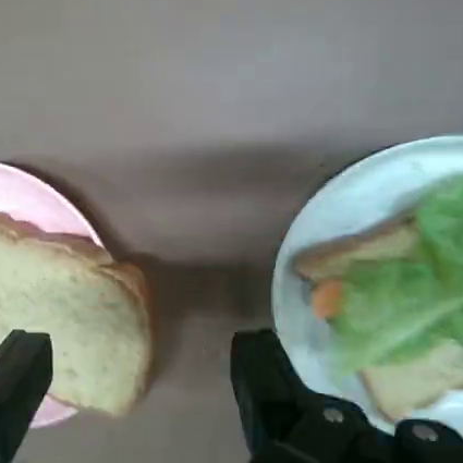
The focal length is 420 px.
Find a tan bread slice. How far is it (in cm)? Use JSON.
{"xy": [393, 239], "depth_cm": 23.1}
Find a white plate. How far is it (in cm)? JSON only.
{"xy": [381, 185], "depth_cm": 24.6}
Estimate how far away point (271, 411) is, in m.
0.095
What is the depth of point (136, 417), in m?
0.321
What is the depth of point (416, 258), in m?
0.222
